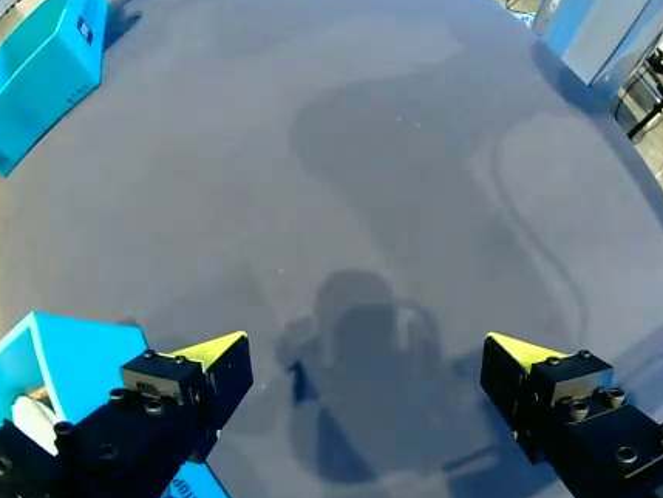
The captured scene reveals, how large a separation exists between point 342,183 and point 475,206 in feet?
0.43

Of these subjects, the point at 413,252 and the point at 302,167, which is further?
the point at 302,167

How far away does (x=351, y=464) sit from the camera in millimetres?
250

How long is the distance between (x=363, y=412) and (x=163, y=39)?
1.929 ft

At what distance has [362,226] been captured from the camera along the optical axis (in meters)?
0.30

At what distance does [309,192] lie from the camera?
313 mm

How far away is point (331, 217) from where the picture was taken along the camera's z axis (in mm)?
305

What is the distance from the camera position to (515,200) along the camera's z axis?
11.42 inches

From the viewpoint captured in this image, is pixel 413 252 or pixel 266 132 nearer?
pixel 413 252

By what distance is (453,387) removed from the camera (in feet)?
0.84

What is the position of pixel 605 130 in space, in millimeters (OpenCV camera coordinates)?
(356, -147, 296)

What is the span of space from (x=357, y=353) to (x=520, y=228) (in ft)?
0.64

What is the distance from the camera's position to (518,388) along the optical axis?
77mm

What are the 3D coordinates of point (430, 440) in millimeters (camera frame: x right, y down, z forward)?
(82, 174, 248)

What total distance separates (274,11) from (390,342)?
1.542 ft

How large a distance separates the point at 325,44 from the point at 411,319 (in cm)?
34.5

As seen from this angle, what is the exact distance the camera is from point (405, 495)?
236mm

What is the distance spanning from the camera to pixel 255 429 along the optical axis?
0.27m

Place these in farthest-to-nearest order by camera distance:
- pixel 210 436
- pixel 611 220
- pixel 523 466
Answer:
pixel 611 220 > pixel 523 466 > pixel 210 436

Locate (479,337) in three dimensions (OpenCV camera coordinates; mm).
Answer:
(130, 83, 265)

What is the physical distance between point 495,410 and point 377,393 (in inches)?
4.37

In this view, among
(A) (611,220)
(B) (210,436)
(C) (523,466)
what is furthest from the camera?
(A) (611,220)

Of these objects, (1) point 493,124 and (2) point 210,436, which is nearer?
(2) point 210,436
